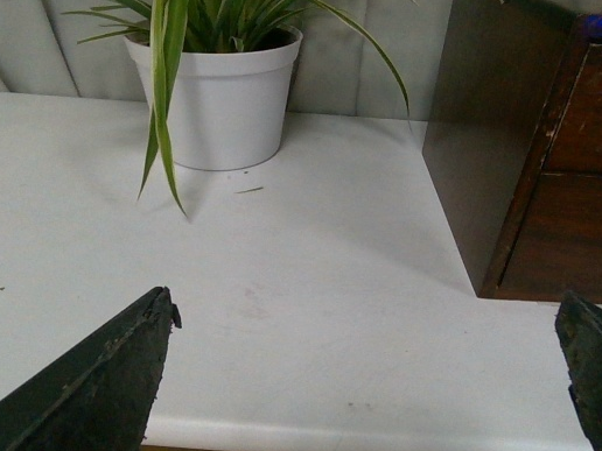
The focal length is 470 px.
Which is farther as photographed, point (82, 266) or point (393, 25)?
point (393, 25)

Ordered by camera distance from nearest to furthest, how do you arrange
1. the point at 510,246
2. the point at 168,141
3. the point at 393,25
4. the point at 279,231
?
the point at 510,246 → the point at 168,141 → the point at 279,231 → the point at 393,25

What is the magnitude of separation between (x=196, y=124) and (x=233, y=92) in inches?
2.01

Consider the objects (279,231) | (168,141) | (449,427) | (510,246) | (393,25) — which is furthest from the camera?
(393,25)

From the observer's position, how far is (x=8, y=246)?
40.0cm

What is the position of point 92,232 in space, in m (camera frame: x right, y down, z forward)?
(-0.184, 0.006, 0.418)

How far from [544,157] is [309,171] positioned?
28.1cm

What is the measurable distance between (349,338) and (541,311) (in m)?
0.15

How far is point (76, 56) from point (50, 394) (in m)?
0.68

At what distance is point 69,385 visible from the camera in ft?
0.23

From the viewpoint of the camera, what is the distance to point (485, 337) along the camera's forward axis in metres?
0.33

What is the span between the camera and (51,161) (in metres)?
0.53

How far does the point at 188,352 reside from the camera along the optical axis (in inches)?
12.23

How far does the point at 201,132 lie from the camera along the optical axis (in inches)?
18.82

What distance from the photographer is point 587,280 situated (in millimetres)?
337

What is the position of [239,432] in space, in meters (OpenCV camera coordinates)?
(-0.035, 0.118, 0.268)

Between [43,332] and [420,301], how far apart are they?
270mm

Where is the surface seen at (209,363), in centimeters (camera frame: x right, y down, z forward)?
(-5.9, 8.9, 30.4)

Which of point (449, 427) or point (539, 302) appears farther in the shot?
point (539, 302)

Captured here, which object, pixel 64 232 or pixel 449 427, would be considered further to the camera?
pixel 64 232

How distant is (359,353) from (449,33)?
0.35 metres

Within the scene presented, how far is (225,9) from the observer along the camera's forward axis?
17.14 inches

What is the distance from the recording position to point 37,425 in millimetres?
63
